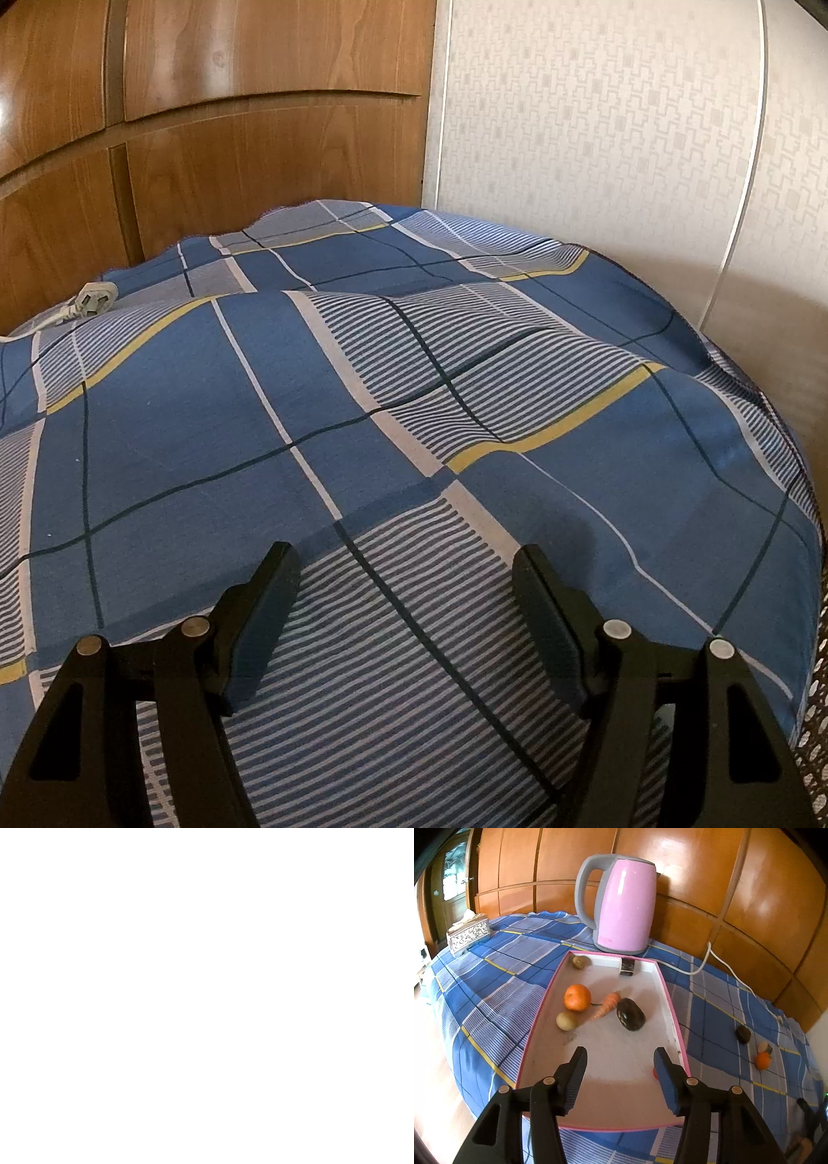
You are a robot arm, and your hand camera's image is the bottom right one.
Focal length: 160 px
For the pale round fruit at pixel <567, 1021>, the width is 2.9 cm.
